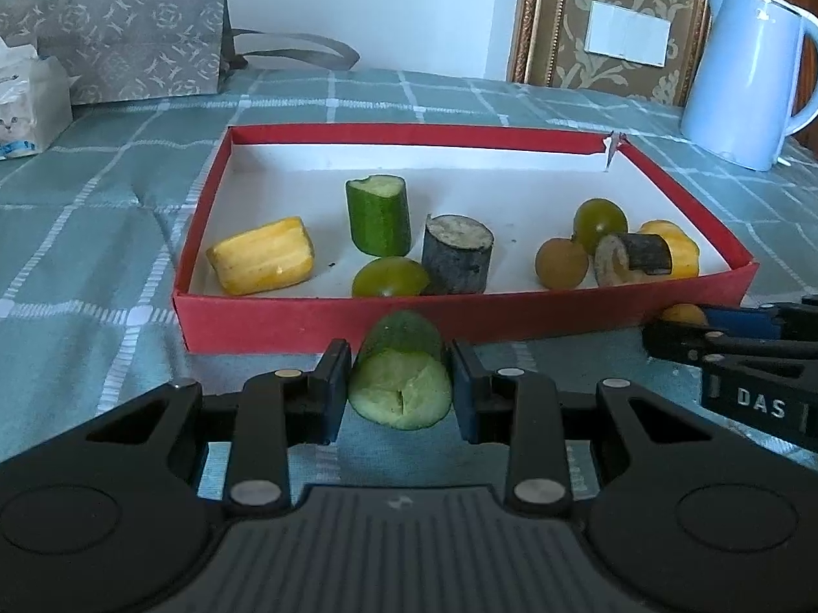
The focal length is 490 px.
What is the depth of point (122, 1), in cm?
40.6
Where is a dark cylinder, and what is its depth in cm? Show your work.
Position in the image: (457, 252)
Edges: (422, 252), (490, 258)
Size in the image = √((490 - 422)² + (258 - 252)²) = 68 px
True size ≈ 3.2 cm
Distance from the camera = focal length × true size / size in the image = 490 × 3.2 / 68 = 23.1 cm
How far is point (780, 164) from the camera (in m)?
0.560
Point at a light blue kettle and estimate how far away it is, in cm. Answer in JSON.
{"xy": [754, 81], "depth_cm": 47.2}
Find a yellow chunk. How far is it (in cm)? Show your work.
Position in the image: (261, 254)
Edges: (216, 277), (311, 243)
Size in the image = √((311 - 216)² + (277 - 243)²) = 101 px
True size ≈ 4.9 cm
Distance from the camera = focal length × true size / size in the image = 490 × 4.9 / 101 = 23.8 cm
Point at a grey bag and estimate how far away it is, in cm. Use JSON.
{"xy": [138, 42], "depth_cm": 43.3}
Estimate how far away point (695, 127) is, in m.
0.548
